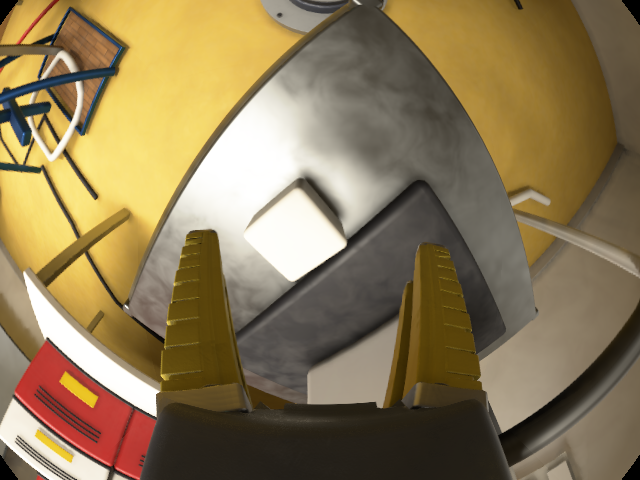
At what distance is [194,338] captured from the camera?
6.1 centimetres

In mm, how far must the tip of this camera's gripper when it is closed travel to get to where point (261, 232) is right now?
125

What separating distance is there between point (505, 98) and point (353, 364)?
54.51 inches

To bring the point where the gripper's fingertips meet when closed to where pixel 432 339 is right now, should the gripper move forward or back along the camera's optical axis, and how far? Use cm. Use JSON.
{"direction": "back", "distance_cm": 7.6}

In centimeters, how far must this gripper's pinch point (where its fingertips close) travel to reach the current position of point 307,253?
11.9

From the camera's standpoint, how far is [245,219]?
0.307 metres

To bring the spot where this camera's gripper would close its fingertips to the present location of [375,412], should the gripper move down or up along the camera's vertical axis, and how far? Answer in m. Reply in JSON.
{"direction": "down", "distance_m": 0.029}

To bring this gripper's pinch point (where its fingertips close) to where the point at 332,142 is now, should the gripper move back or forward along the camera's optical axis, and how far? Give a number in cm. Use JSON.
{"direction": "forward", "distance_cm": 11.7}

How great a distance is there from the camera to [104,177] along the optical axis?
2.954 ft

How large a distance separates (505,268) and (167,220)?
2.048ft

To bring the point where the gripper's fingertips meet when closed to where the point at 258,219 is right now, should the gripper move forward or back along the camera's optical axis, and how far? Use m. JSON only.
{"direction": "forward", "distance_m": 0.102}

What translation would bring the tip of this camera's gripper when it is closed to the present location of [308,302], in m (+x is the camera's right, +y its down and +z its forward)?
(-0.016, 0.078, 0.194)

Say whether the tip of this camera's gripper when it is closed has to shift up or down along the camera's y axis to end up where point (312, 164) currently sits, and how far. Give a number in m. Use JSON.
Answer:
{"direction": "up", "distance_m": 0.109}

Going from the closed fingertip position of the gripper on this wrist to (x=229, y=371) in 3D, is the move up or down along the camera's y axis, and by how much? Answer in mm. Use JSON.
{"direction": "down", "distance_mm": 22}

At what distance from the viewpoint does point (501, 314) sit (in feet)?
1.442

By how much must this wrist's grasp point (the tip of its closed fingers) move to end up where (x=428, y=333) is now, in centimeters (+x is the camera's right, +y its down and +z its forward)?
(4.0, 1.8, -7.3)

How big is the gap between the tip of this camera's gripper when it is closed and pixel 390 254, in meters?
0.186

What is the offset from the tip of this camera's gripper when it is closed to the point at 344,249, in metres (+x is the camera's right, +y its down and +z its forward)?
(0.033, -0.003, 0.160)

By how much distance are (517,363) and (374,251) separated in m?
1.659

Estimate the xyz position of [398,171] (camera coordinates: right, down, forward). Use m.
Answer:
(0.102, -0.089, 0.281)
